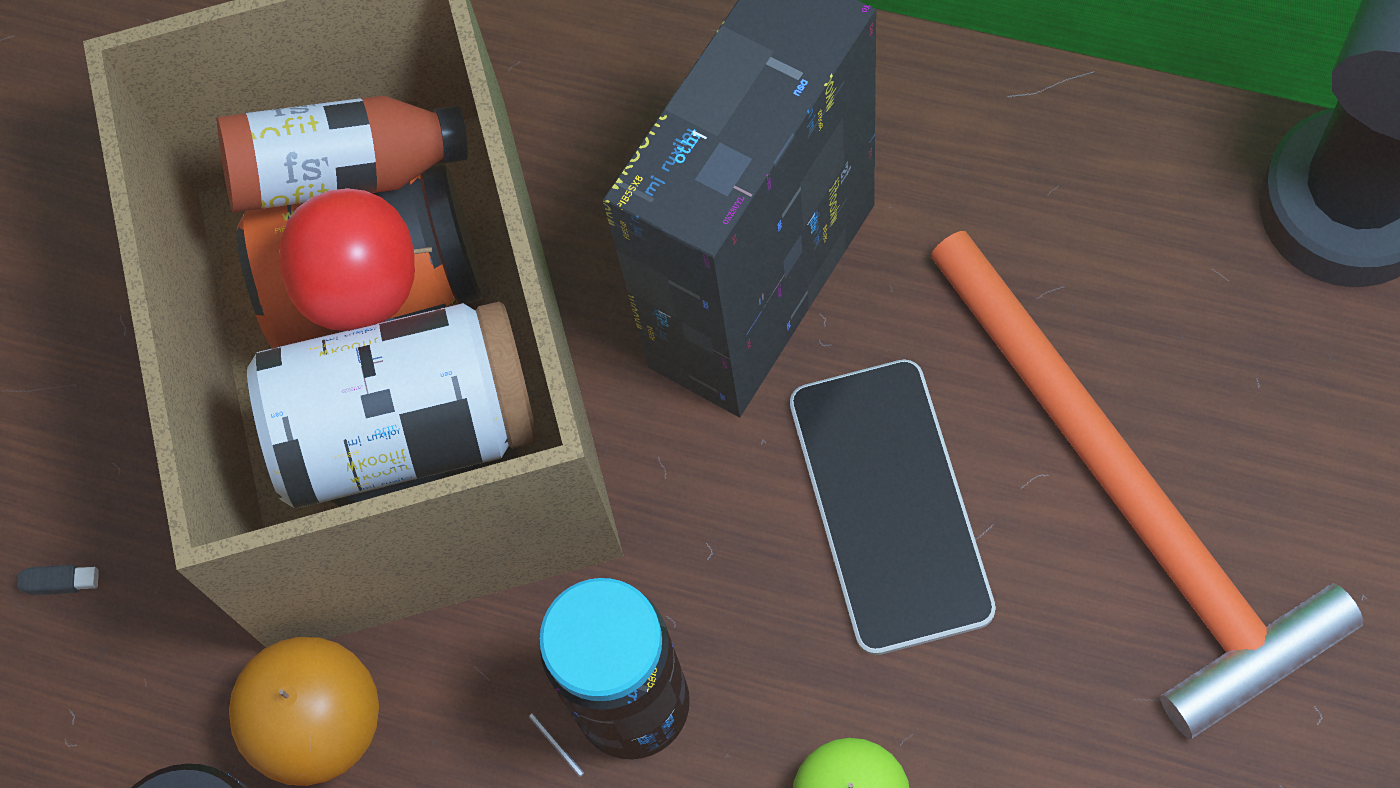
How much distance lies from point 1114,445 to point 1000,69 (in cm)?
25.4

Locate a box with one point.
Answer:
[748,192]

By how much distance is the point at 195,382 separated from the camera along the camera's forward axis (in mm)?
1076

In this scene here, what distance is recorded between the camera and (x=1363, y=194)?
1.091m

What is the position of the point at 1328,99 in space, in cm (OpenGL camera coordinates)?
(46.4, 21.7, -150.4)

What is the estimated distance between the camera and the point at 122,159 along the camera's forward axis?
1.050 m

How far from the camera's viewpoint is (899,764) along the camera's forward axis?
3.419ft

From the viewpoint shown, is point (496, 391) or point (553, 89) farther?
point (553, 89)

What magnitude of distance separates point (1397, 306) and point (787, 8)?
0.406m

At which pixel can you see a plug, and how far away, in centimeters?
(57, 579), 113.6 centimeters

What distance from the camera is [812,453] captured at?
44.59 inches

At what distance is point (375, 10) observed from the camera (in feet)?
3.617

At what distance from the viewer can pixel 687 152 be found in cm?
96.9

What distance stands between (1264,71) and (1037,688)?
24.20 inches

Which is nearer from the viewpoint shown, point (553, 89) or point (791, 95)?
point (791, 95)

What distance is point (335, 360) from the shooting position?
1004mm

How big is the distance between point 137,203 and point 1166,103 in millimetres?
589

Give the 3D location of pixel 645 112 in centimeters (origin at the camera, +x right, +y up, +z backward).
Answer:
(-3.3, 16.9, -122.6)
